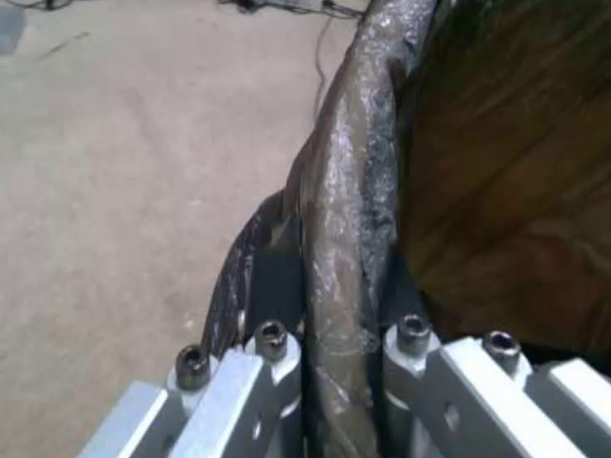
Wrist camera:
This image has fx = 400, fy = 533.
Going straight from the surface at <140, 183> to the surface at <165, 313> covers 29.6 centimetres.
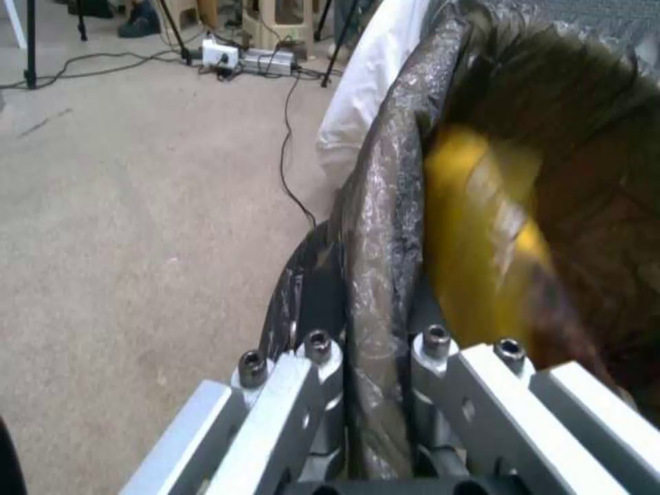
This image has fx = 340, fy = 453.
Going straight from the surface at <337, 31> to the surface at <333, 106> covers 130.2 centimetres.
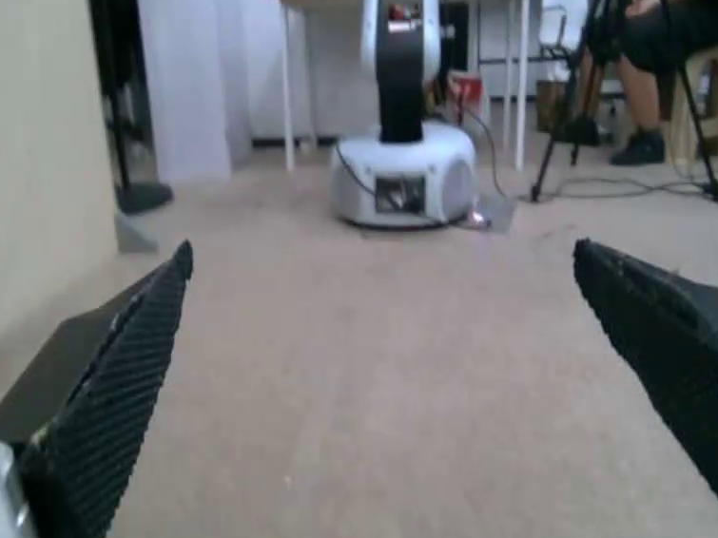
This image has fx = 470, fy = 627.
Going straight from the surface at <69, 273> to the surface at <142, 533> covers 82.0 centimetres.
